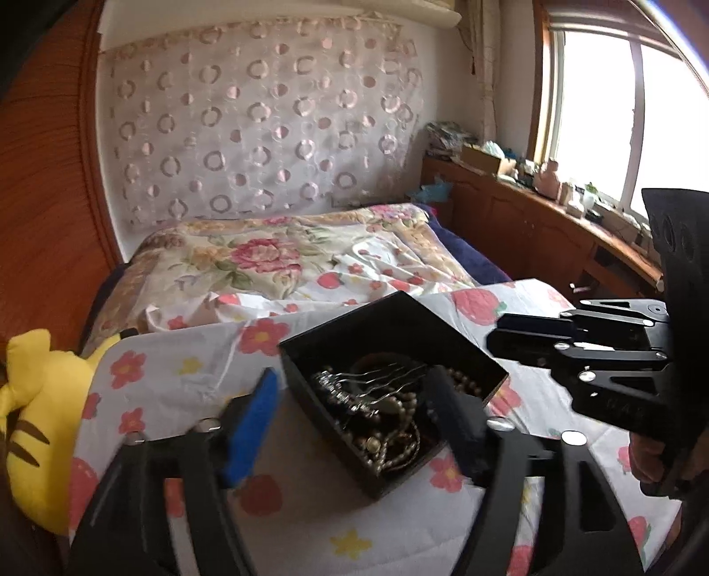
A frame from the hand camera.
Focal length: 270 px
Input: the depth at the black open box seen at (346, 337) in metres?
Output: 0.23
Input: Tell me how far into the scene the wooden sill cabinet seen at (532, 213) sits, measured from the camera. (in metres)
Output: 1.17
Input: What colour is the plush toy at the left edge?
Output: The plush toy is mainly yellow.
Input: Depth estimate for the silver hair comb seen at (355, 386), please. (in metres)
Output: 0.21
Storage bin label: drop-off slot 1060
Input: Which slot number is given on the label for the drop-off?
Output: Slot 1060
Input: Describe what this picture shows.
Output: A bedroom with a flowery bed and a window, seen past gripper jaws, with an open black box of jewellery on a cloth-covered table in front.
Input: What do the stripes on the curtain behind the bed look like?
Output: The curtain behind the bed isn't striped; it has a pattern of rings and dots.
